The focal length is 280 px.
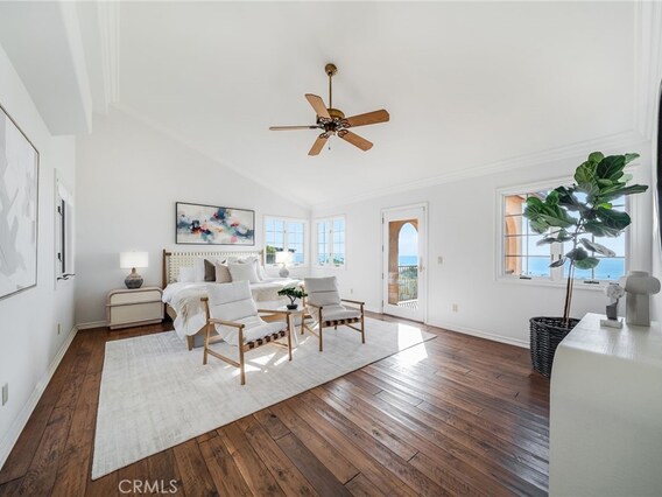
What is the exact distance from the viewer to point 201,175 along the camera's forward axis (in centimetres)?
560

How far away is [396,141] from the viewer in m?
3.96

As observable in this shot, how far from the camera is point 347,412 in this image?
7.20ft

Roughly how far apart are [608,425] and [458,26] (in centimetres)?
274

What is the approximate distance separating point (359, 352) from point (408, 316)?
1934mm

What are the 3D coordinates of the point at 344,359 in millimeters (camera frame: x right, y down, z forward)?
(151, 1243, 3180)

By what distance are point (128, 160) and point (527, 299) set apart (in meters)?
6.42

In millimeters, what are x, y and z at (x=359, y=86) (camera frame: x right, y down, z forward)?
(315, -1772, 3123)

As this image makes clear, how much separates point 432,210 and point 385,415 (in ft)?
11.0

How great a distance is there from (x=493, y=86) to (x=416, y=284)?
313 cm

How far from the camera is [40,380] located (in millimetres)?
2507

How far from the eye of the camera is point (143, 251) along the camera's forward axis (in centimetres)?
494

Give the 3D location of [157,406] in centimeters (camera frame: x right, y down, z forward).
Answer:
(-137, 125, 228)

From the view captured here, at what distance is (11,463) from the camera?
5.52 feet

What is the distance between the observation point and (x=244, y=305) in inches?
135

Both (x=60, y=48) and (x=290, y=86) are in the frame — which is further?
(x=290, y=86)

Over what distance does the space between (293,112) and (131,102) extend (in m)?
2.71

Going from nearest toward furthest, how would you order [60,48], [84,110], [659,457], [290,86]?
1. [659,457]
2. [60,48]
3. [84,110]
4. [290,86]

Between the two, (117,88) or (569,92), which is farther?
(117,88)

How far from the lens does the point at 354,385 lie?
2.62 m

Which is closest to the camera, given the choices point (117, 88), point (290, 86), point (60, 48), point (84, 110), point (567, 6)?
point (60, 48)

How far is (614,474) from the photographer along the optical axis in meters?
1.04

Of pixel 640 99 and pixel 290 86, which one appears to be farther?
pixel 290 86
